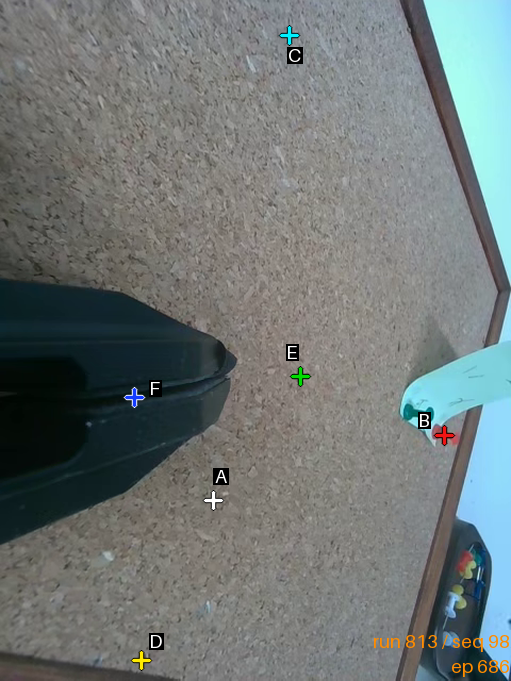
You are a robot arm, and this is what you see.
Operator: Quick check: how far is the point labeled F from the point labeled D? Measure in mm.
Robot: Best guess: 79 millimetres.
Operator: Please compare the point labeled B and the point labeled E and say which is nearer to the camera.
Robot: The point labeled E.
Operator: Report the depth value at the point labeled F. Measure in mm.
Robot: 66 millimetres or so.
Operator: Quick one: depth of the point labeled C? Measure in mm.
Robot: Around 131 millimetres.
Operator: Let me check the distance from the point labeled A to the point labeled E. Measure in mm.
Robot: ~49 millimetres
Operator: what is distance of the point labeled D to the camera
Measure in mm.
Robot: 102 millimetres from the camera.
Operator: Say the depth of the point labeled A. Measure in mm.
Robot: Roughly 116 millimetres from the viewpoint.
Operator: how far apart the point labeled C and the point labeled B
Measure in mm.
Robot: Looks like 197 millimetres.
